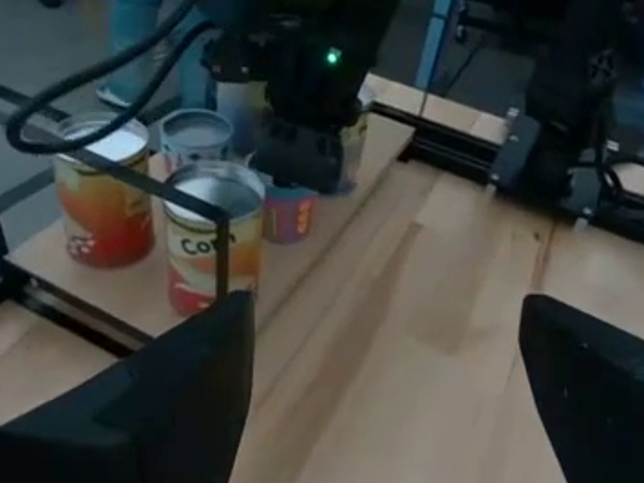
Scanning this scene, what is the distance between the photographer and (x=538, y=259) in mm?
610

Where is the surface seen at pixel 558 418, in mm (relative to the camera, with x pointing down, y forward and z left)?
(28, 92, -38)

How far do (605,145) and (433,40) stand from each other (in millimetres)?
2194

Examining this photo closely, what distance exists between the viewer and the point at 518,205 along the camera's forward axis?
68.3cm

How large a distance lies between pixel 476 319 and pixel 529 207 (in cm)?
21.4

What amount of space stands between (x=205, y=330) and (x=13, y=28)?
10.758 feet

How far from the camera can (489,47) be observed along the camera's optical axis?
10.912ft

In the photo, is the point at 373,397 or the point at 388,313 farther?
the point at 388,313

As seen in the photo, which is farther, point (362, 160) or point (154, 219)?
point (362, 160)

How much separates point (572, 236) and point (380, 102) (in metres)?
0.324

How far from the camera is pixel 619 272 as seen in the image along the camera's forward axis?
0.611 metres

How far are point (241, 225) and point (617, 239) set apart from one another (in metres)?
0.476

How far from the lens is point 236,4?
1.048 feet

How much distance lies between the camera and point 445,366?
487 millimetres

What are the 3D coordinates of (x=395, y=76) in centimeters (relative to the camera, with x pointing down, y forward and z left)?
(-81.5, 286.6, -36.4)

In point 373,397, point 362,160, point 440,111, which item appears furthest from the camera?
point 440,111

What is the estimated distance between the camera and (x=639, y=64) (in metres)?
2.365

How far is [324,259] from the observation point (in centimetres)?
56.8

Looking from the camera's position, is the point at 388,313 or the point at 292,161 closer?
the point at 292,161

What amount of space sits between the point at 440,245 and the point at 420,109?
0.911 feet

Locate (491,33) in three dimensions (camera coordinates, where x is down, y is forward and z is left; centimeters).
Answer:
(-125.0, 343.7, -101.7)

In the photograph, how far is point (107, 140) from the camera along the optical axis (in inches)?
16.69

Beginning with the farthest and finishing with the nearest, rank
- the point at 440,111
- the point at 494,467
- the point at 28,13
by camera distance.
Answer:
the point at 28,13, the point at 440,111, the point at 494,467
